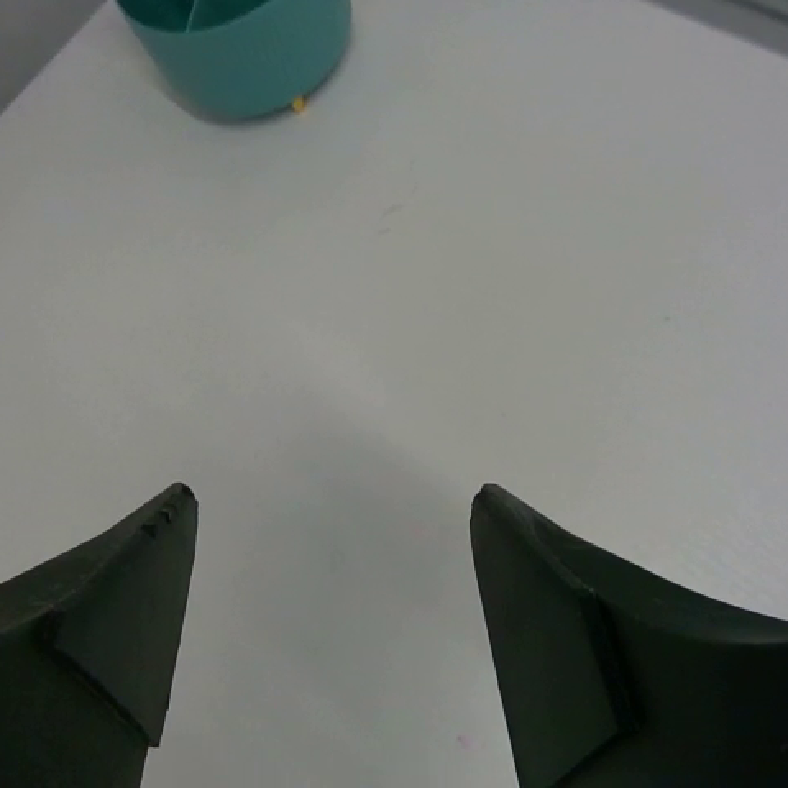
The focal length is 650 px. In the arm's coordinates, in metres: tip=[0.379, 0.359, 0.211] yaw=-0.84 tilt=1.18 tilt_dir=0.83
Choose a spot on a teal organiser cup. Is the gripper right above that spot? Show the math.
Teal organiser cup: pixel (237, 58)
Where the gripper would land: (436, 568)
Offset right in the picture ≈ -0.097 m
Offset up in the picture ≈ 0.303 m
Picture right, in the arm's axes = (cos(yaw), sin(yaw)) = (cos(-0.84), sin(-0.84)) = (0.667, -0.745)
Picture up, in the arm's axes = (-sin(yaw), cos(yaw)) = (0.745, 0.667)
Move = offset right × picture right + offset up × picture up = -0.097 × (0.667, -0.745) + 0.303 × (0.745, 0.667) = (0.161, 0.274) m
New position = tip + move = (0.379, 0.359) + (0.161, 0.274) = (0.540, 0.633) m
Length of the move = √(0.161² + 0.274²) = 0.318 m
Lined up (within 0.02 m)? 0.318 ≥ 0.02, so no
